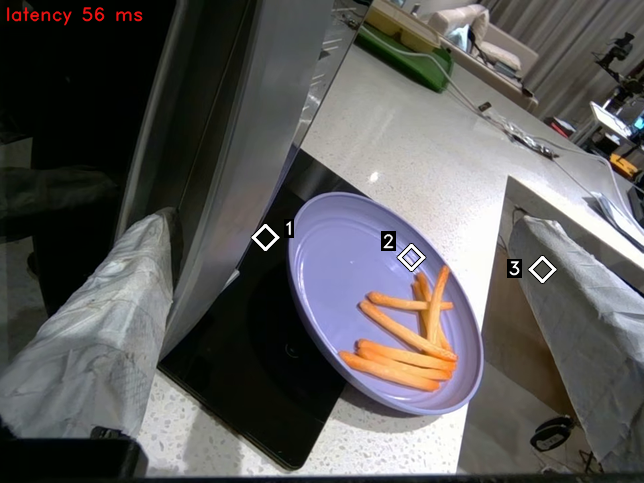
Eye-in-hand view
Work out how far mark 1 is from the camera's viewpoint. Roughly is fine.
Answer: About 36 cm.
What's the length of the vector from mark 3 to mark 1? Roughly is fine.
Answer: About 27 cm.
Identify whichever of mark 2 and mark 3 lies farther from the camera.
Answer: Mark 2.
